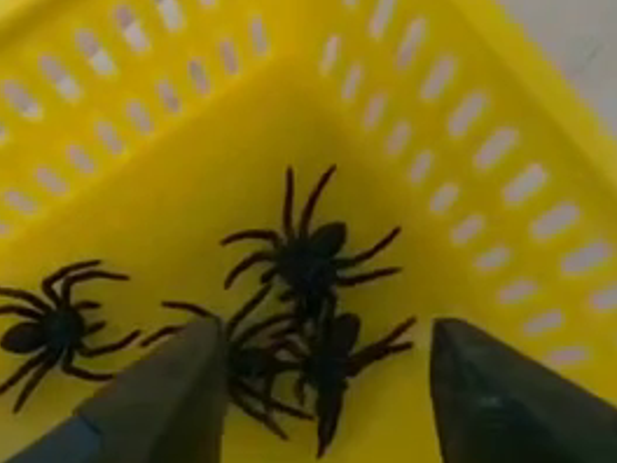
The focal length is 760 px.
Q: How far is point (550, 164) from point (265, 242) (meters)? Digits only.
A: 0.064
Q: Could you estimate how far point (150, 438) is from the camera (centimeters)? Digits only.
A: 6.8
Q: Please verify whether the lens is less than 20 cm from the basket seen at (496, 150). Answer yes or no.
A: yes
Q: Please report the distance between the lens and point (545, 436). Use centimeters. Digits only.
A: 7.3
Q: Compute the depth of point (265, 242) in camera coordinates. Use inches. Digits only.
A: 6.0
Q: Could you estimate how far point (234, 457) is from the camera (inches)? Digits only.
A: 5.8
